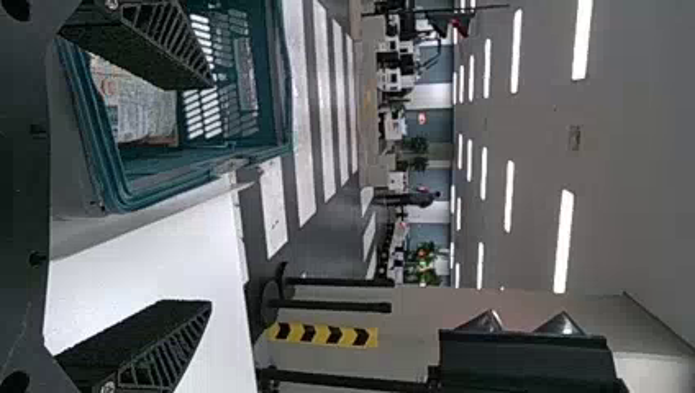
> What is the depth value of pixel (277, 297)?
2.631 m
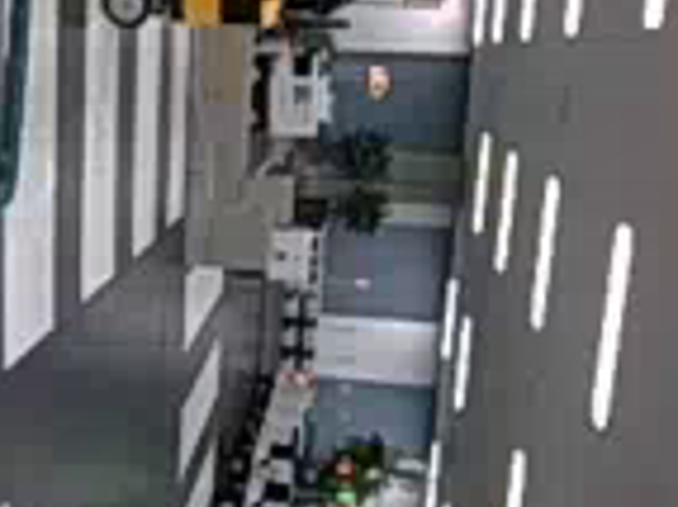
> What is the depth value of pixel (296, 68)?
9.132 m
